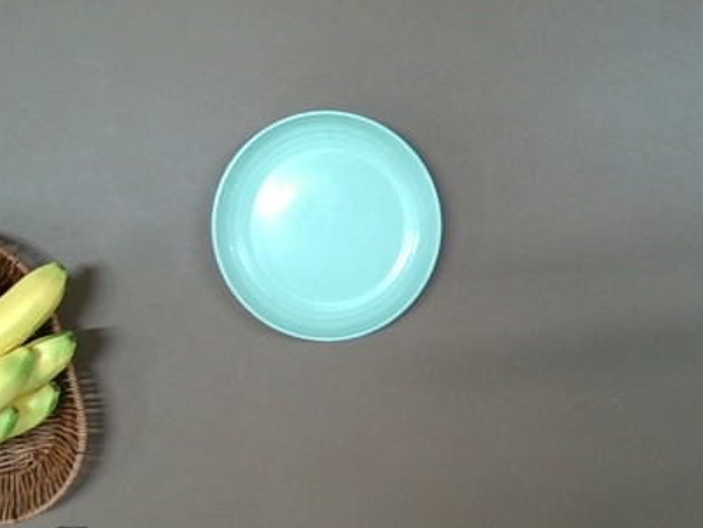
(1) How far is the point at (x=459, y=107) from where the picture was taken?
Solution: It's about 23.9 inches away.
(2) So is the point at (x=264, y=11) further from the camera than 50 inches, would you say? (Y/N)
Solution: N
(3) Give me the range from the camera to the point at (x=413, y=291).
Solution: That's 23.6 inches.
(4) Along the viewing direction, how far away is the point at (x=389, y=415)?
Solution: I'd estimate 24.8 inches.
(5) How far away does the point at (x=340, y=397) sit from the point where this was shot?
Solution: 24.7 inches from the camera.
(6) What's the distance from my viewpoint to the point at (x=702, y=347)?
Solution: Maybe 24.6 inches.
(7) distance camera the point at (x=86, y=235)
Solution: Close to 24.2 inches.
